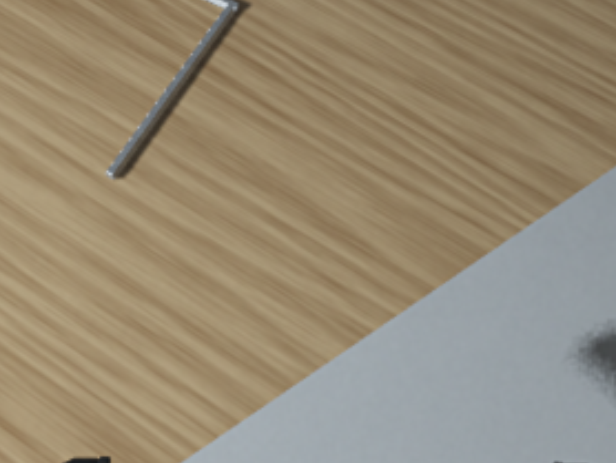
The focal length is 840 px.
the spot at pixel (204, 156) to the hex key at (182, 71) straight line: 0.029m
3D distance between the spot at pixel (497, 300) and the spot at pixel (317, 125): 0.076m
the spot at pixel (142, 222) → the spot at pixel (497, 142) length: 0.111m
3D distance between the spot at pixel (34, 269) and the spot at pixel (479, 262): 0.126m
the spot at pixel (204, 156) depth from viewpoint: 0.253m
